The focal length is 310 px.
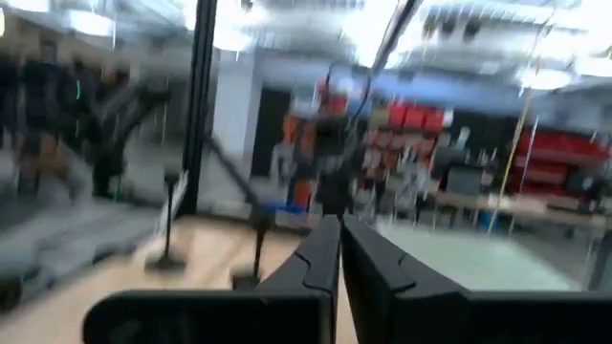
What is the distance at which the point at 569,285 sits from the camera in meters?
0.346

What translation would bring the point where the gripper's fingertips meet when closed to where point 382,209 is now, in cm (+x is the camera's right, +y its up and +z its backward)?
(55.5, -25.7, -224.9)

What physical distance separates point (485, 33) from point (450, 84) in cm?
63.9

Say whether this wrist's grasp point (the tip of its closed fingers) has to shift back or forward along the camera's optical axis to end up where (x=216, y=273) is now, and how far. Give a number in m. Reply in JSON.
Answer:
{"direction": "forward", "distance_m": 0.419}

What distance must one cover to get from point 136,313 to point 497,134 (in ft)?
13.622

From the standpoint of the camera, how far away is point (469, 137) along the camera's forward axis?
3567 mm

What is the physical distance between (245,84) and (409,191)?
246.0cm

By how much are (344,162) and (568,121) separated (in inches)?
165.33

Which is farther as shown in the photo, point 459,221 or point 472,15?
point 472,15

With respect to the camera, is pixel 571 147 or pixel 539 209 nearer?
pixel 539 209

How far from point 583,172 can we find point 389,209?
8.927ft

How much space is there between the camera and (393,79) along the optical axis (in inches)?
142.49

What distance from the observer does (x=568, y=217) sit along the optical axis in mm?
2155

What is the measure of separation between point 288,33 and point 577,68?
3215 millimetres

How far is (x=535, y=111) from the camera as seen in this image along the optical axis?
352.9cm

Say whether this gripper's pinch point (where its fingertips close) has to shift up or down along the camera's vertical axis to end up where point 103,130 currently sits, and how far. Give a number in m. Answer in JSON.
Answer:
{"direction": "up", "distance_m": 0.131}

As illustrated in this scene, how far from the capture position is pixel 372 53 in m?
3.441

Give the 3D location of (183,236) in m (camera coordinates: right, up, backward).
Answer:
(-0.269, -0.136, -0.663)

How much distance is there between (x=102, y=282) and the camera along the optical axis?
1.493ft

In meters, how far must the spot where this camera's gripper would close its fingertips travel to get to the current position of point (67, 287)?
0.494

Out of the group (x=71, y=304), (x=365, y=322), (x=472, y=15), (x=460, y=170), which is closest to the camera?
(x=365, y=322)

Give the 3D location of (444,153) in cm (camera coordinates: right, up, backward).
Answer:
(107.8, 16.1, -243.7)

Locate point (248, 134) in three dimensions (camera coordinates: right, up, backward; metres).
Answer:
(-0.742, 0.489, -3.839)

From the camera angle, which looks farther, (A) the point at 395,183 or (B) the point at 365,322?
(A) the point at 395,183

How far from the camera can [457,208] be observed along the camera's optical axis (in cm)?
255.4

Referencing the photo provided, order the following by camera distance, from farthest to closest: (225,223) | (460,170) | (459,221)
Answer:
(459,221) → (460,170) → (225,223)

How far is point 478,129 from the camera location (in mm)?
3548
